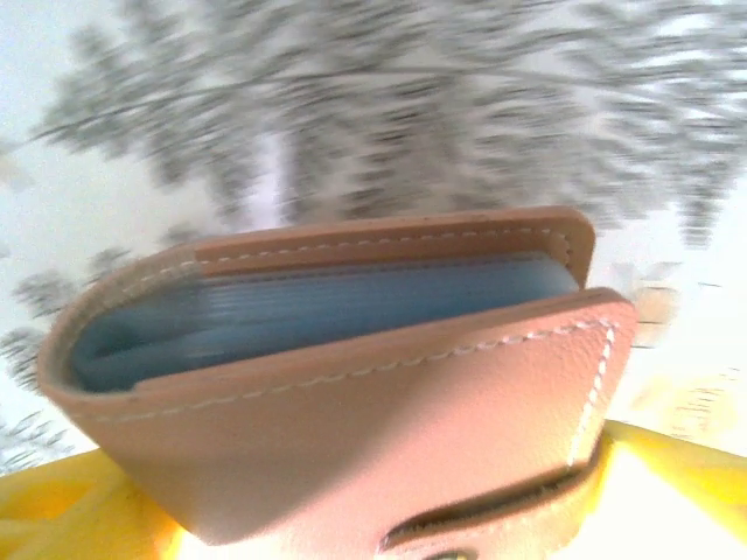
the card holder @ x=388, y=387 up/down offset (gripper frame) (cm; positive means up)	3.5
